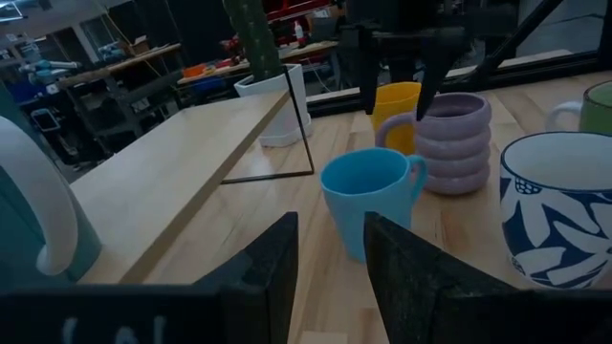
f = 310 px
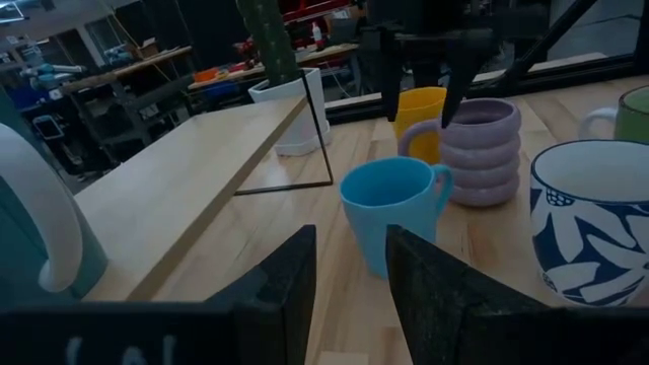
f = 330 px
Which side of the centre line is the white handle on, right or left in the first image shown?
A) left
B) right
A) left

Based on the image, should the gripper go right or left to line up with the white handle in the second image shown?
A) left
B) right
A) left

